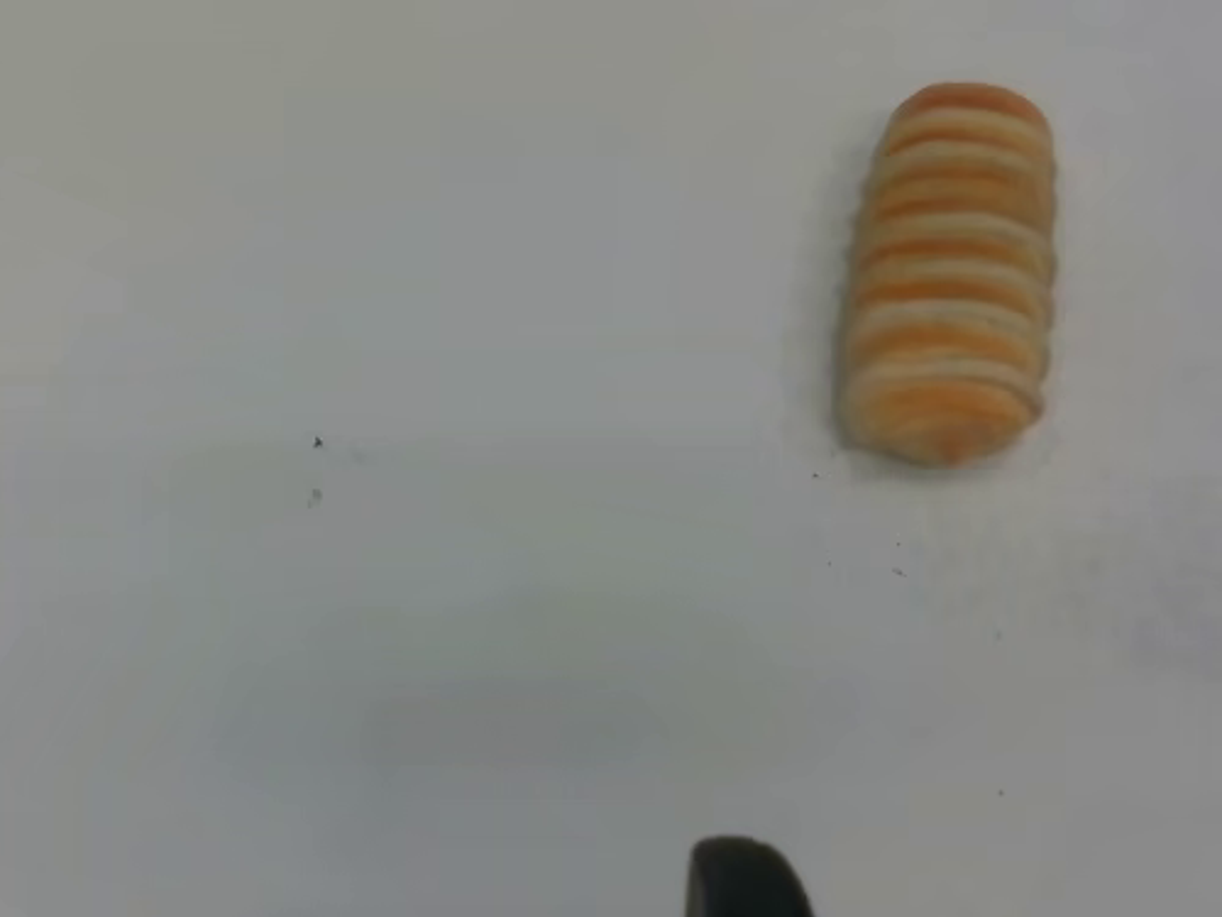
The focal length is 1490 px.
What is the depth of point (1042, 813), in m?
0.439
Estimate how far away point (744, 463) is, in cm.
49.7
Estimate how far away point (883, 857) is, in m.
0.435
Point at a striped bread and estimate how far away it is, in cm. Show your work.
Location: (954, 250)
Edge pixels: (854, 264), (1048, 284)
Size in pixels = √((1048 − 854)² + (284 − 264)²) = 195 px
Real size ≈ 6.1 cm
Distance from the camera = focal length × real size ÷ size in pixels = 1490 × 6.1 ÷ 195 = 46.6 cm
